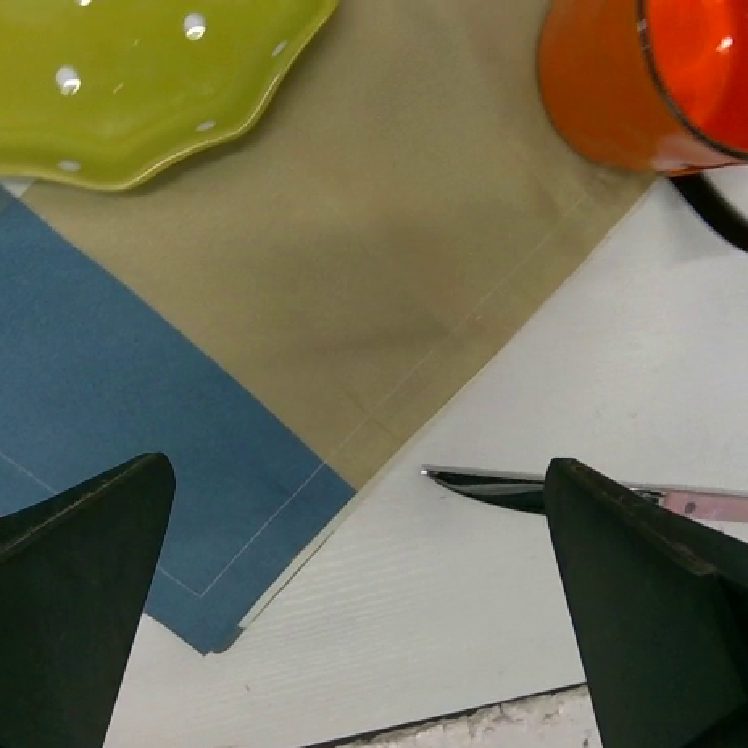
Which side, left or right, should the arm veer to avoid clipping the mug?
left
When the mug is dragged toward the photo's centre, which side of it trails, left or right?
right
If you kept only the pixel columns with index above width / 2, would the part of the plate at pixel 78,92 still be visible?
no
